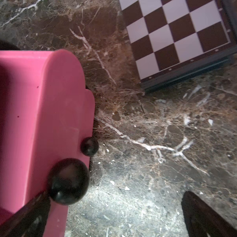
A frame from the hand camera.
Moving forward 30 cm along where it's aimed, does the hand stay short of the folded chessboard at column 179, row 37? Reply YES or NO.
NO

which direction should the robot hand go, and how much, to face the folded chessboard at column 179, row 37 straight on
Give it in cm.
right by 9 cm, up by 10 cm

